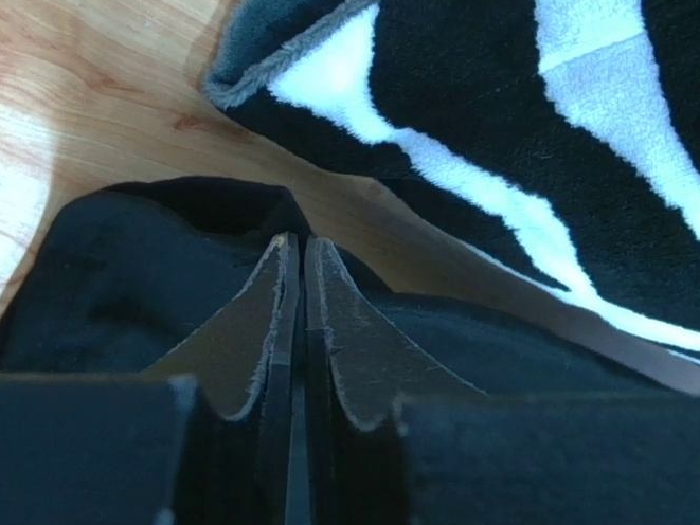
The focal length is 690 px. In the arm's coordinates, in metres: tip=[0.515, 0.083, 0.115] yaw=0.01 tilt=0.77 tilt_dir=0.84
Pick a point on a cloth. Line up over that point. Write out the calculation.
Cloth: pixel (650, 91)
Spot straight below the gripper: (138, 138)
Error right in the image ≈ 0.115 m
Error up in the image ≈ 0.024 m
Image right, in the arm's axes = (cos(yaw), sin(yaw)) = (cos(0.01), sin(0.01)) = (1.000, 0.010)
Image up, in the arm's axes = (-sin(yaw), cos(yaw)) = (-0.010, 1.000)
Move = error right · image right + error up · image up = 0.115 · (1.000, 0.010) + 0.024 · (-0.010, 1.000) = (0.115, 0.025) m
Target = tip + move = (0.515, 0.083) + (0.115, 0.025) = (0.630, 0.108) m
Length of the move = √(0.115² + 0.025²) = 0.118 m
Lined up already (within 0.02 m)? 0.118 ≥ 0.02, so no
